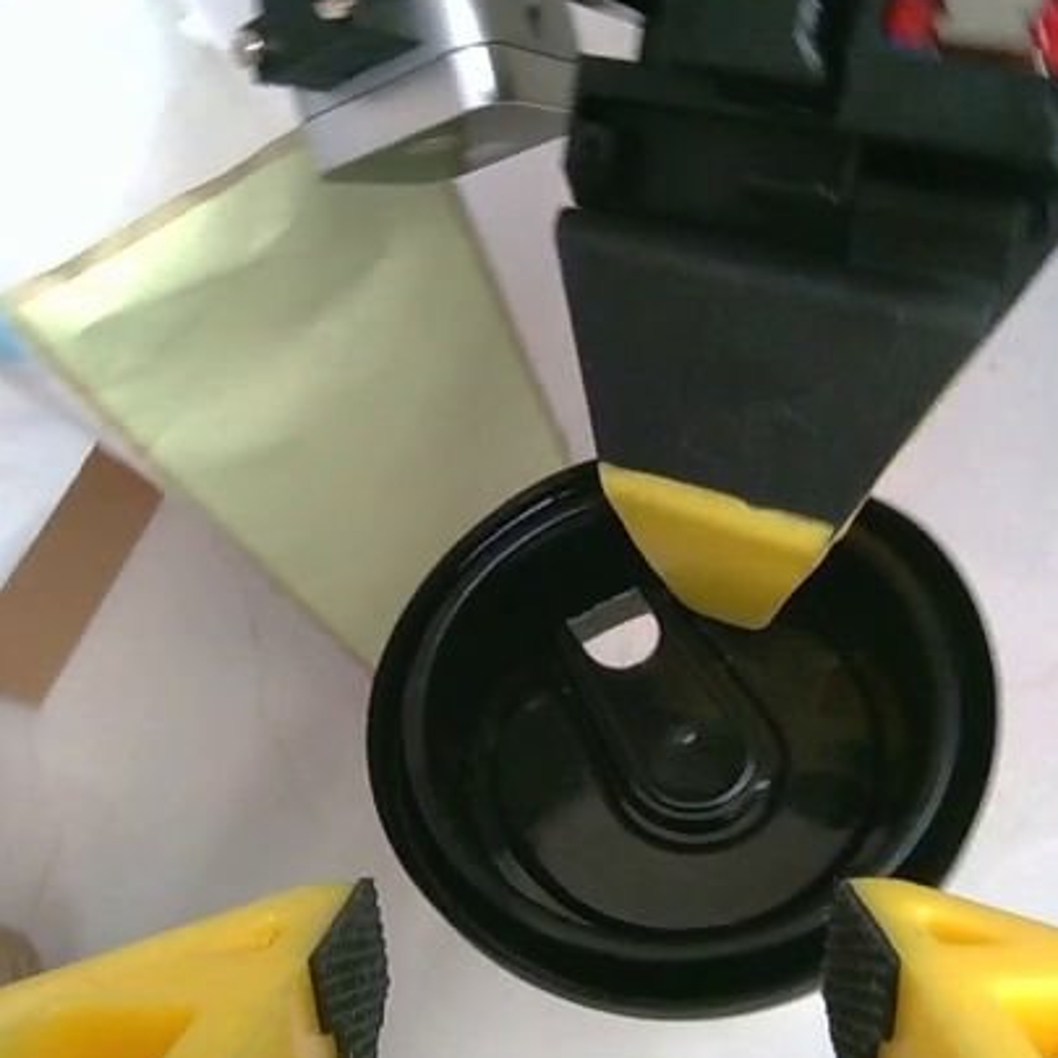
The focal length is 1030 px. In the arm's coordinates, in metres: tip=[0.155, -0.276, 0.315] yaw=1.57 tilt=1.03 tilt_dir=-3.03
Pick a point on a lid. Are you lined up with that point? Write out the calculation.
Lid: at (630, 787)
Going straight down, the gripper lands at: (666, 1006)
Gap right in the image ≈ -0.007 m
Gap up in the image ≈ 0.034 m
Image right, in the arm's axes = (cos(yaw), sin(yaw)) = (cos(1.57), sin(1.57)) = (0.001, 1.000)
Image up, in the arm's axes = (-sin(yaw), cos(yaw)) = (-1.000, 0.001)
Move = gap right × image right + gap up × image up = -0.007 × (0.001, 1.000) + 0.034 × (-1.000, 0.001) = (-0.034, -0.007) m
Goal = tip + move = (0.155, -0.276) + (-0.034, -0.007) = (0.121, -0.283) m
Distance to move = √((-0.034)² + (-0.007)²) = 0.035 m
Lined up (within 0.02 m)? 0.035 ≥ 0.02, so no
